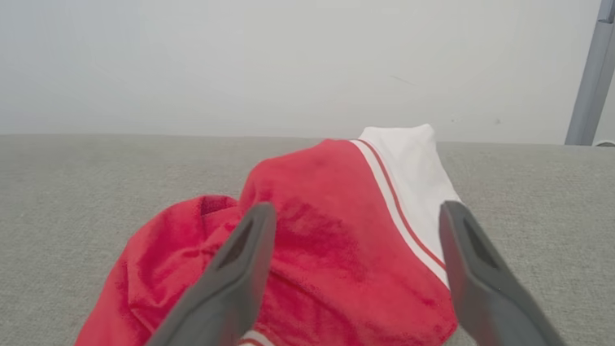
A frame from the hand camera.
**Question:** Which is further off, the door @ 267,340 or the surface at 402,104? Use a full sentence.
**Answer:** I can't answer that: there isn't a door in the photo.

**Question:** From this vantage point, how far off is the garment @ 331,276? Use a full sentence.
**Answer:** Along the camera's viewing axis, the garment @ 331,276 is 8.7 inches out.

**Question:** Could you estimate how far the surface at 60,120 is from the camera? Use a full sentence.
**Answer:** The z-distance from the camera to the surface at 60,120 is 24.9 inches.

